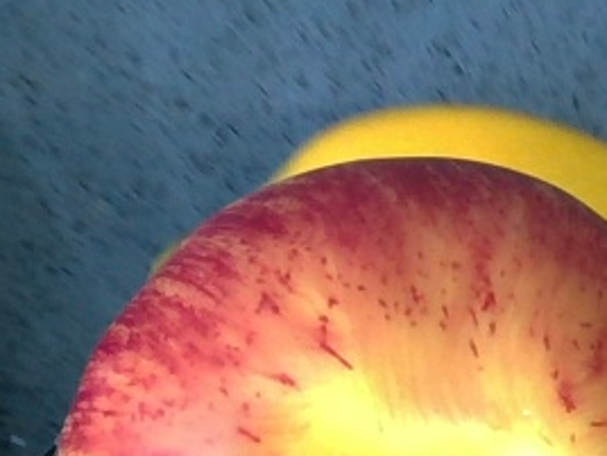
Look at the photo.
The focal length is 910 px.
the spot at pixel column 429, row 339 camera distance = 2.7 inches
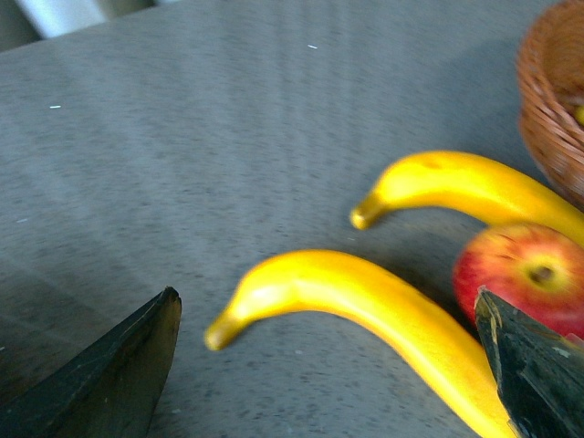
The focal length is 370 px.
the spot at pixel column 543, row 365 camera distance = 3.0 inches
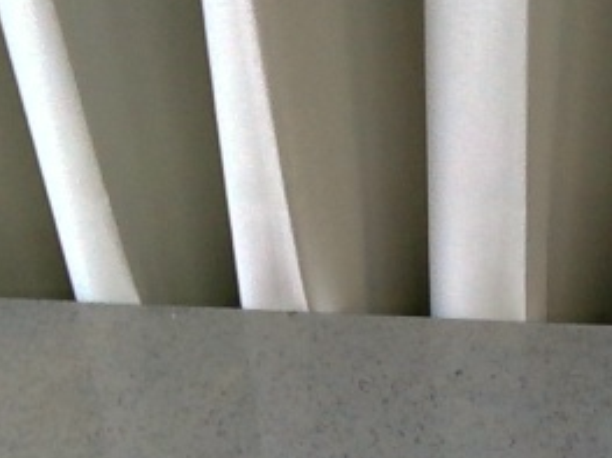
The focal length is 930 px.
the spot at pixel column 145, row 31 camera distance = 22.7 inches
